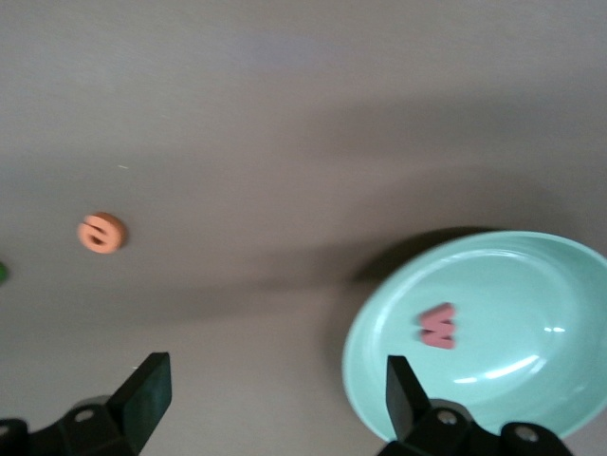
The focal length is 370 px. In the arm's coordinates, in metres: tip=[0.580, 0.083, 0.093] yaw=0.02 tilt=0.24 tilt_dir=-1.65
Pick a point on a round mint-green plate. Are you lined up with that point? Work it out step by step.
Round mint-green plate: at (525, 292)
Going straight down, the gripper lands at: (291, 267)
Error right in the picture ≈ 0.164 m
Error up in the picture ≈ -0.018 m
Picture right, in the arm's axes = (cos(yaw), sin(yaw)) = (cos(0.02), sin(0.02)) = (1.000, 0.020)
Picture up, in the arm's axes = (-sin(yaw), cos(yaw)) = (-0.020, 1.000)
Move = error right × picture right + error up × picture up = 0.164 × (1.000, 0.020) + (-0.018) × (-0.020, 1.000) = (0.164, -0.015) m
Target = tip + move = (0.580, 0.083) + (0.164, -0.015) = (0.744, 0.068) m
Distance to move = √(0.164² + (-0.015)²) = 0.165 m
Lined up (within 0.02 m)? 0.165 ≥ 0.02, so no
